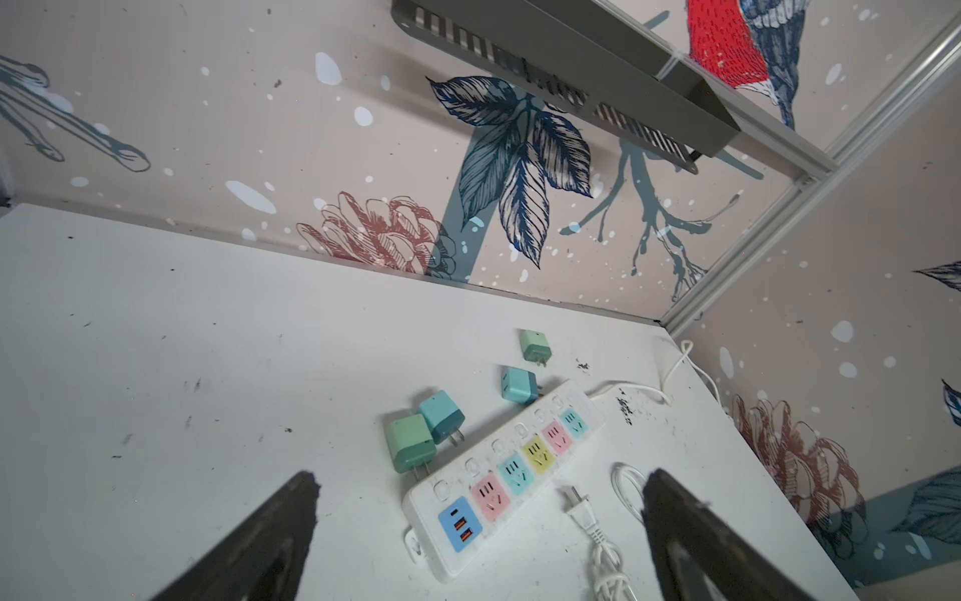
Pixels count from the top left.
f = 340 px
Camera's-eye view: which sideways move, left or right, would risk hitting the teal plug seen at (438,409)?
Left.
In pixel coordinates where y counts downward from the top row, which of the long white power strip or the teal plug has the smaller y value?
The teal plug.
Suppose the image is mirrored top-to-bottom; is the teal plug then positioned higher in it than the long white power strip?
No.
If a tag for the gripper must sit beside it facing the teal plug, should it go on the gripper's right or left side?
Left.
